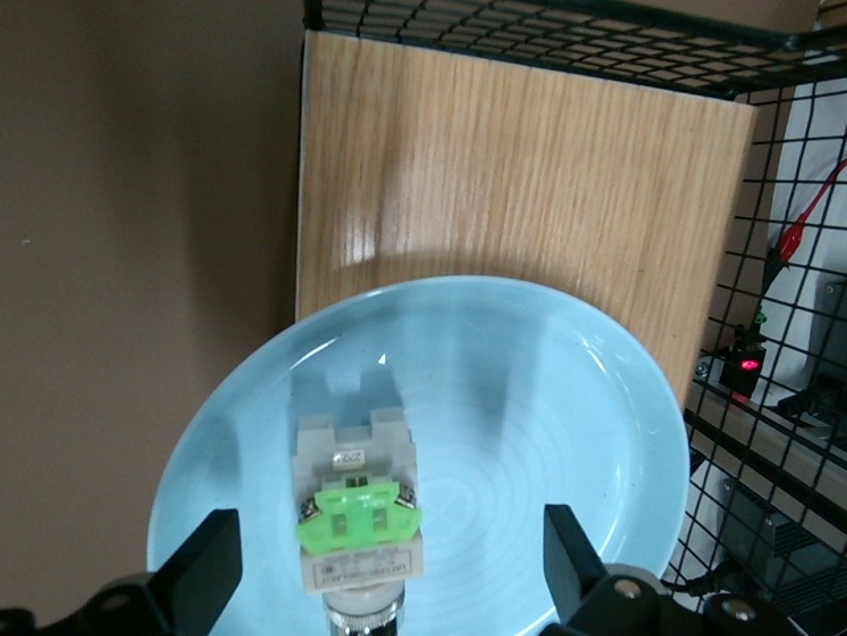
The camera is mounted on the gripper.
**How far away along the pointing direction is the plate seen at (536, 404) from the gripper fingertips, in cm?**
2.5 centimetres.

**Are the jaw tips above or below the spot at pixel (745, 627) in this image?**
Above.

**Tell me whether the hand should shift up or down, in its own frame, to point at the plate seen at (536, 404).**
Up.

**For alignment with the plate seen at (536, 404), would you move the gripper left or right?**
Right.

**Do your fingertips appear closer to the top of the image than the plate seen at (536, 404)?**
No.

